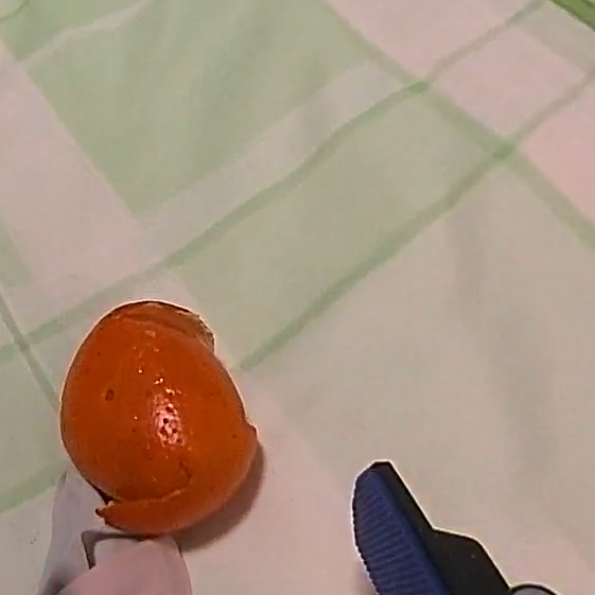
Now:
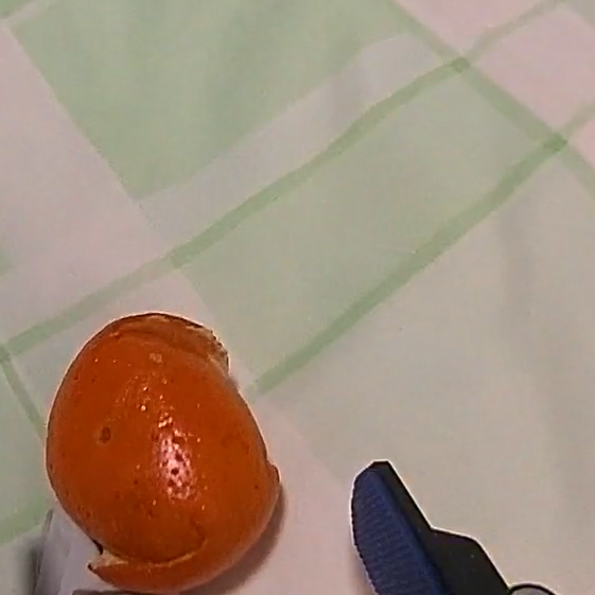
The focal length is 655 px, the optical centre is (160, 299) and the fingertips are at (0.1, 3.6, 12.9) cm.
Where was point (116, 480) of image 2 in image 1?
[117, 430]
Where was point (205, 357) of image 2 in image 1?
[193, 336]
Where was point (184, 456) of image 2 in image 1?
[173, 409]
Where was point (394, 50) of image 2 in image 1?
[359, 78]
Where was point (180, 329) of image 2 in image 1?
[172, 313]
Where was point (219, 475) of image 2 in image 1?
[202, 424]
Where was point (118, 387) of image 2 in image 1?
[119, 357]
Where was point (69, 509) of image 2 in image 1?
[79, 463]
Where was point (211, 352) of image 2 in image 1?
[198, 333]
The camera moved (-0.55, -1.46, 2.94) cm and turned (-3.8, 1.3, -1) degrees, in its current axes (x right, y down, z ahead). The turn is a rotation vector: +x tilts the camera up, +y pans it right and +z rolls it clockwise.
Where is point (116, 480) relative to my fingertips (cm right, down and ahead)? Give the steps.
In image 1: (117, 430)
Lens distortion: small
With the camera's turn undone = (117, 430) rotated by (3.8, -1.3, 1) degrees = (101, 385)
Shift in y = 385 - 480 = -95 px
Pixels from centre = 385 - 299 = 86 px
Depth = (focal length * move down - pixels from centre * move ahead) / shift = (655 * (-1.46) - 86 * 2.94) / (-95) = (-956.3 - 252.84) / (-95) = -1209.14 / (-95) = 12.7 cm
Right of the camera = (x - centre x) * depth / focal length = (116 - 160) * 12.7 / 655 = -0.9 cm
Down from the camera = (y - centre y) * depth / focal length = (480 - 299) * 12.7 / 655 = 3.5 cm
From the fingertips = (right, down, depth) - fingertips = (-0.9, 3.5, 12.7) - (0.1, 3.6, 12.9) = (-1.0, -0.1, -0.2) cm
Between the fingers? yes
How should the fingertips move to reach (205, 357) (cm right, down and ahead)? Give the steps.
In image 1: (193, 336)
Lens distortion: small
With the camera's turn undone = (193, 336) rotated by (3.8, -1.3, 1) degrees = (178, 293)
Shift in y = 293 - 357 = -64 px
Pixels from centre = 293 - 299 = -6 px
Depth = (focal length * move down - pixels from centre * move ahead) / shift = (655 * (-1.46) - (-6) * 2.94) / (-64) = (-956.3 - (-17.64)) / (-64) = -938.66 / (-64) = 14.7 cm
Right of the camera = (x - centre x) * depth / focal length = (205 - 160) * 14.7 / 655 = 1.0 cm
Down from the camera = (y - centre y) * depth / focal length = (357 - 299) * 14.7 / 655 = 1.3 cm
From the fingertips = (right, down, depth) - fingertips = (1.0, 1.3, 14.7) - (0.1, 3.6, 12.9) = (0.9, -2.3, 1.8) cm
Between the fingers? no
